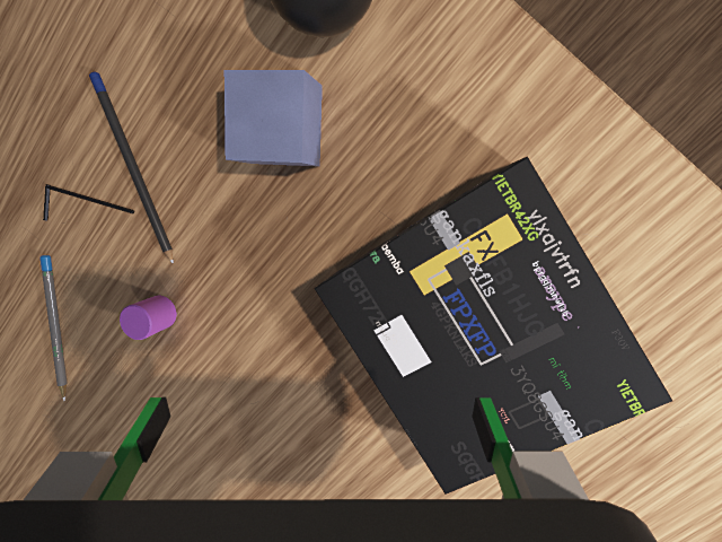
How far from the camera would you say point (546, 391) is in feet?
0.746

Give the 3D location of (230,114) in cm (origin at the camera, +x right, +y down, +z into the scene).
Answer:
(-7.9, -9.5, 25.3)

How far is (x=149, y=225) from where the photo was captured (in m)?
0.319

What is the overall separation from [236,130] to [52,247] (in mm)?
209

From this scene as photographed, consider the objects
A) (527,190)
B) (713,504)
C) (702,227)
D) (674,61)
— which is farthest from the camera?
(674,61)

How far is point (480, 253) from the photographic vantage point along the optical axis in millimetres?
221

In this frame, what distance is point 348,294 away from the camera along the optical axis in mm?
240

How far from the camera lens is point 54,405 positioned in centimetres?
37.2

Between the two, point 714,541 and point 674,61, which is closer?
point 714,541

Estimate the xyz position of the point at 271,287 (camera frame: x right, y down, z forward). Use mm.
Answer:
(-67, 12, 309)

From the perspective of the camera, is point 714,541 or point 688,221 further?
point 714,541

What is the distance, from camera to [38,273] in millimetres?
349

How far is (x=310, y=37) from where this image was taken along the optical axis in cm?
27.1

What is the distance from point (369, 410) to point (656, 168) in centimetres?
24.4

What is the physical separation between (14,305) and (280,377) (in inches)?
9.74

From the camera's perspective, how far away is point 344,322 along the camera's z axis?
0.244 metres

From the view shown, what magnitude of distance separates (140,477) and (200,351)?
140 mm
